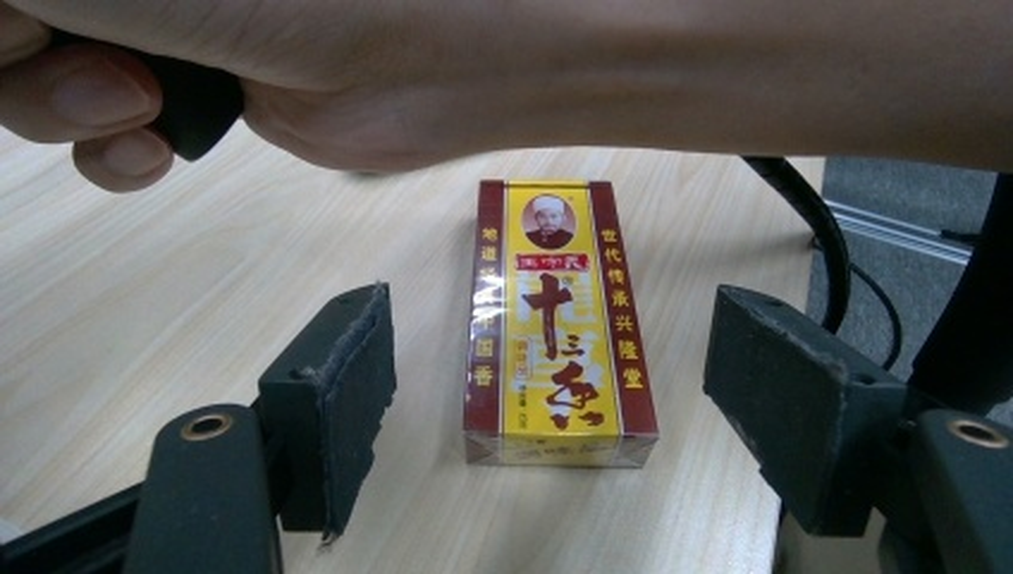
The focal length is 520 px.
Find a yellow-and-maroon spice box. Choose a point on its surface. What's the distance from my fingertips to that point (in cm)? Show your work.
Where the fingertips would meet: at (551, 322), depth ≈ 11.4 cm
Yellow-and-maroon spice box: at (557, 398), depth ≈ 16.0 cm
Ahead = object depth − fingertip depth = 16.0 − 11.4 = 4.6 cm
Right of the fingertips ≈ 0.6 cm
Down from the fingertips ≈ 2.7 cm
Distance = √(ahead² + right² + down²) = √(4.6² + 0.6² + 2.7²) = 5.4 cm
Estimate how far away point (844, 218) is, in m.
1.223
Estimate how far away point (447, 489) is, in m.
0.167
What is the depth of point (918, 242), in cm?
116.6
